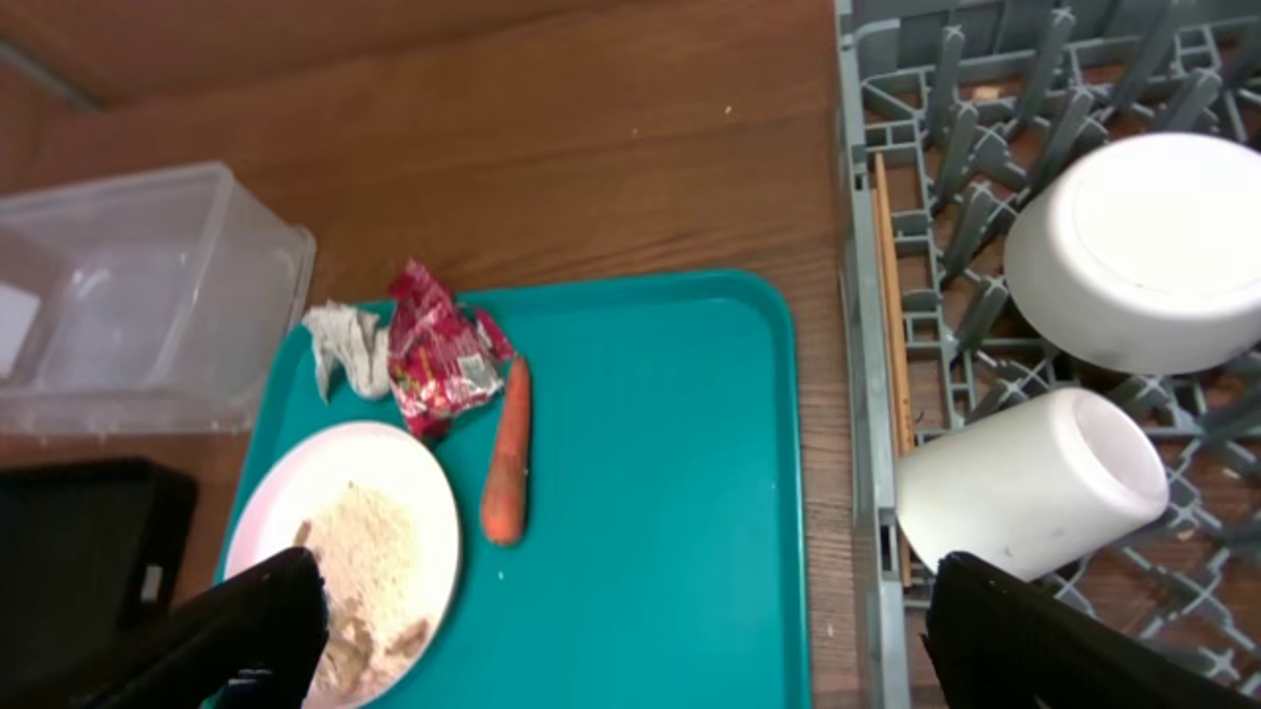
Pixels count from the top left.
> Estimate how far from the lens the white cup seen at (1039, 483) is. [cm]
~24.6cm
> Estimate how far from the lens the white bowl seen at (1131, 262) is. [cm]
~28.1cm
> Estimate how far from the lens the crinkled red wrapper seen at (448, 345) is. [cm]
~46.9cm
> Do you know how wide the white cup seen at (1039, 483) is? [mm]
~66mm
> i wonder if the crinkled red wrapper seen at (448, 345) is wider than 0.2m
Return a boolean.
false
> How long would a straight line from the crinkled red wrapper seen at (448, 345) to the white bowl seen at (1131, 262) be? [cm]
~40.3cm
